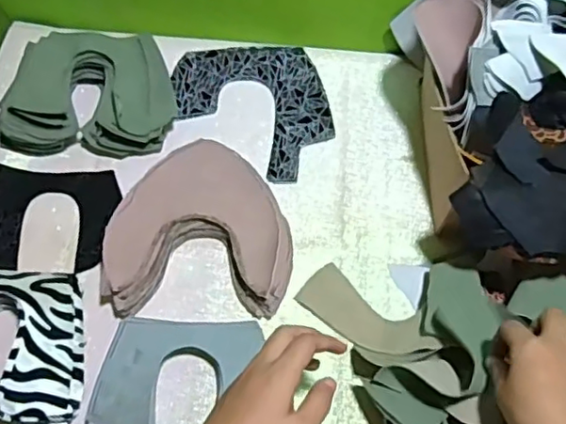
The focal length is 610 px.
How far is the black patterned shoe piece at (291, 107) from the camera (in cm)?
70.7
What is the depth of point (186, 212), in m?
0.600
